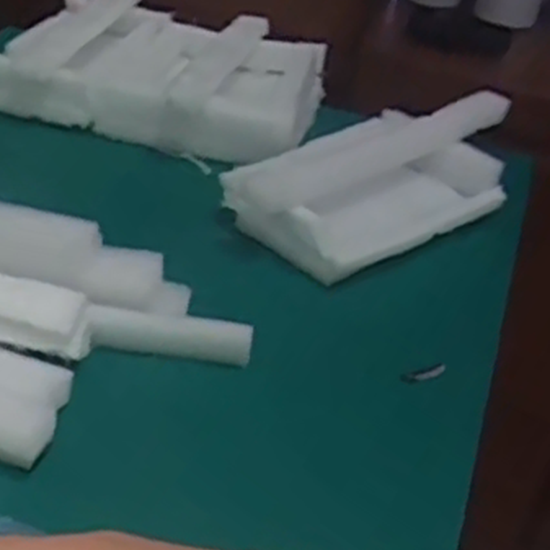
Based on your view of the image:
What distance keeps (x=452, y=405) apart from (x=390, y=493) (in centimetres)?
7.1

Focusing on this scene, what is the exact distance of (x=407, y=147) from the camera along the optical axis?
31.29 inches

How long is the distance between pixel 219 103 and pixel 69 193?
0.501ft

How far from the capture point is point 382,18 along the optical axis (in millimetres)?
950

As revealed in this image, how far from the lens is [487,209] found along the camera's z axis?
772 mm

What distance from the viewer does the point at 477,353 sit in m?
0.632

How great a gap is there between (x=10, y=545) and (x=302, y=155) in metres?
0.461

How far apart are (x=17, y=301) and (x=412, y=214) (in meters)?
0.322

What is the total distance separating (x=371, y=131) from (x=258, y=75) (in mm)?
176

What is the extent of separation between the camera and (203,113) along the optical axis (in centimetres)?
79.7

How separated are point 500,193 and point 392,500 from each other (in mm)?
313

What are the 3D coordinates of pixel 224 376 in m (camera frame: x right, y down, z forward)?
(-0.033, 0.066, 0.613)

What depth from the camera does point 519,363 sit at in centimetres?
111.6

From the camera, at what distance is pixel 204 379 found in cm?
61.2

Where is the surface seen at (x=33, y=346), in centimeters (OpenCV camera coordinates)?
(-14.6, 4.3, 56.5)

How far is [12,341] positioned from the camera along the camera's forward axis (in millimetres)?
565

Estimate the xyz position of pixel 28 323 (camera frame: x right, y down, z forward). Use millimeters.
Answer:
(-149, 29, 562)

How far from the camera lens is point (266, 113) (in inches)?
31.15
